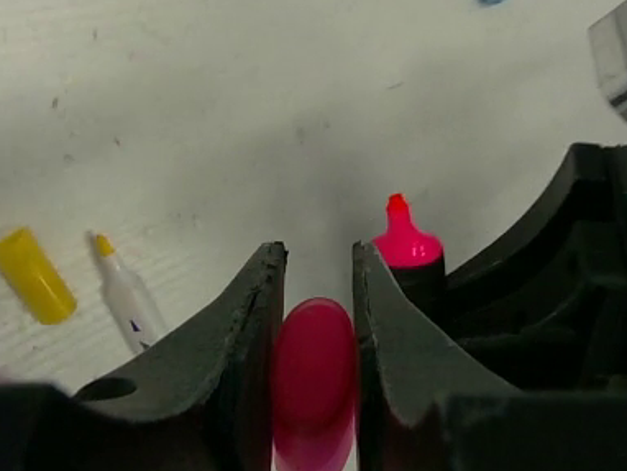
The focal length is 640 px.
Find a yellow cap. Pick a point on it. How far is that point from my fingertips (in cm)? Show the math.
Where the fingertips would meet: at (327, 251), depth ≈ 14.8 cm
Yellow cap: at (18, 256), depth ≈ 19.7 cm
Forward = object depth − fingertip depth = 19.7 − 14.8 = 4.9 cm
Right of the fingertips ≈ -9.8 cm
Down from the fingertips ≈ 1.0 cm
Distance = √(forward² + right² + down²) = √(4.9² + (-9.8)² + 1.0²) = 11.0 cm
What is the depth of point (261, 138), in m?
0.26
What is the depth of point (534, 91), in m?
0.40
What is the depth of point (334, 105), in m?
0.29
